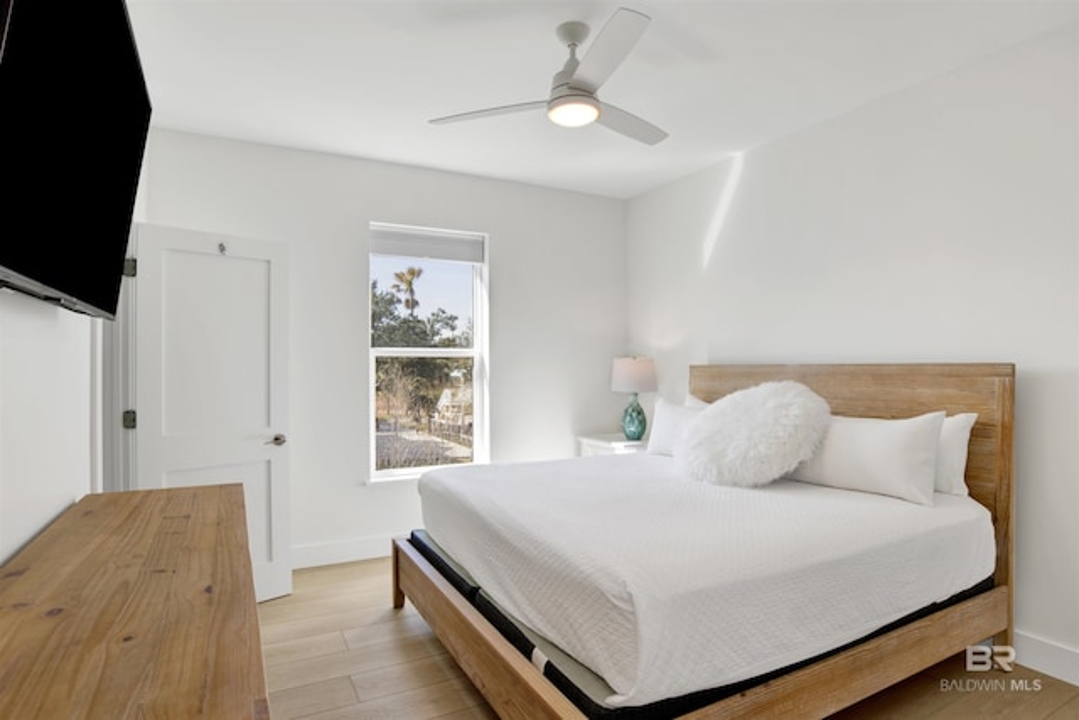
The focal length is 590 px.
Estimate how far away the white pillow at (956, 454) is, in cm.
242.0
